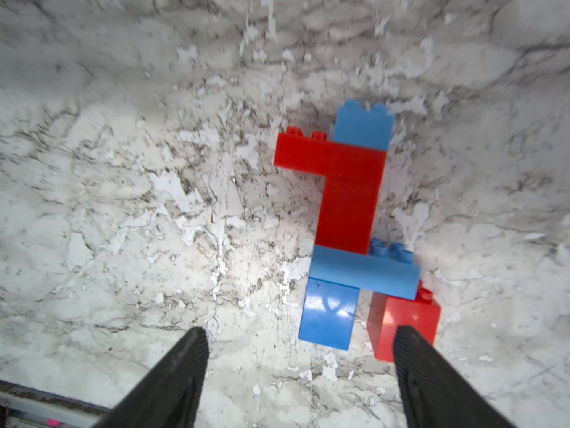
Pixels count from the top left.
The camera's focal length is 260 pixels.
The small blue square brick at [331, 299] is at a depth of 14 centimeters.
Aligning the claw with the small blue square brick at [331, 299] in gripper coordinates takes 2 centimeters to the right and 2 centimeters down.
